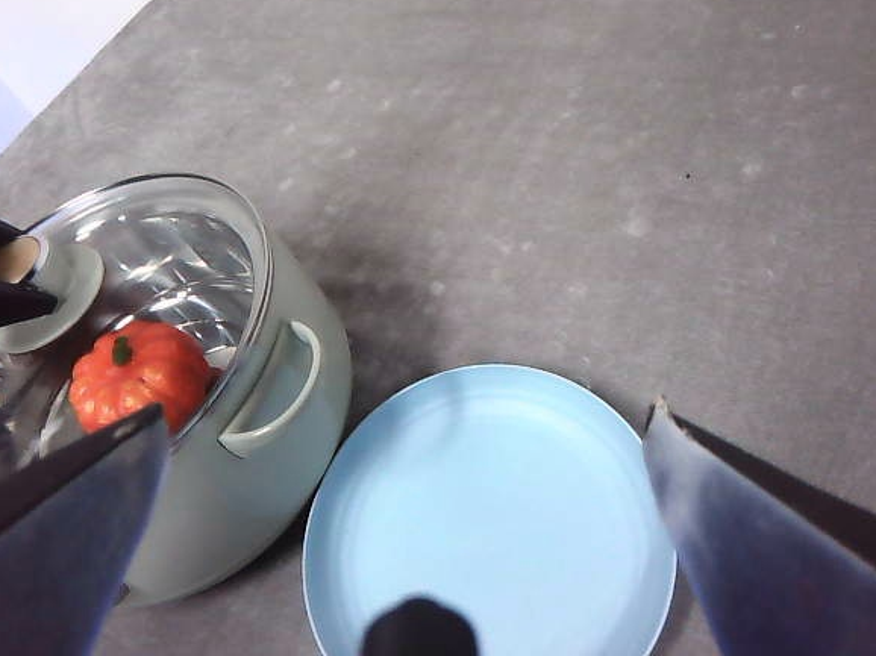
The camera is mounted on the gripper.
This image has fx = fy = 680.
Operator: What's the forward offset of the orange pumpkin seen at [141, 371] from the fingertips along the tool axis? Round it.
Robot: I'd say 24 cm.
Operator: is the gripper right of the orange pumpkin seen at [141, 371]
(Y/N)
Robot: Y
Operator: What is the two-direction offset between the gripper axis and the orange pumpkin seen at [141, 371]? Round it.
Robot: Move 16 cm to the left and 12 cm down.
